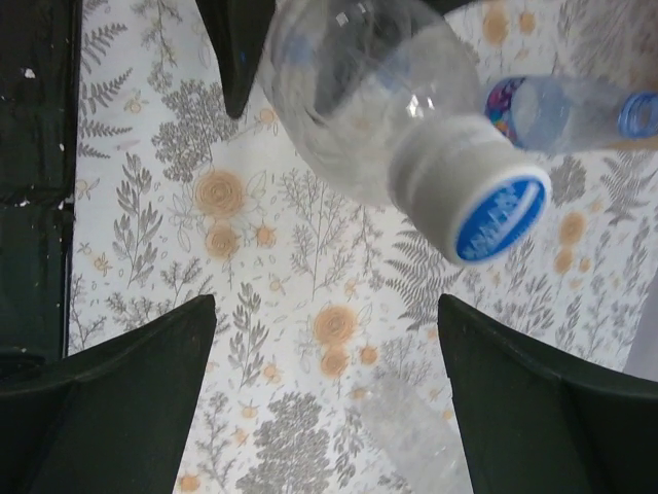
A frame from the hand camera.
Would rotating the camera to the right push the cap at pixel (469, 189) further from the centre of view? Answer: No.
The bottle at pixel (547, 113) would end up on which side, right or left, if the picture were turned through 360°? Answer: Right.
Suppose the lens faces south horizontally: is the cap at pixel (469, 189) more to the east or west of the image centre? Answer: West.
